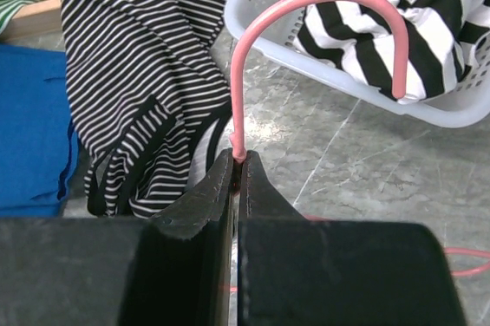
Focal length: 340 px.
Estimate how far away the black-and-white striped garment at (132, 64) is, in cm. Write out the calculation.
Real size ≈ 19.8 cm
Opposite edges: (67, 67), (213, 62)
Apparent size = √((213 − 67)² + (67 − 62)²) = 146 px
Distance from the camera = focal length × real size ÷ apparent size = 340 × 19.8 ÷ 146 = 46.1 cm
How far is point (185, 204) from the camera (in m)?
0.087
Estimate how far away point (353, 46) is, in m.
0.330
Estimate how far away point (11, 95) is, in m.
0.482
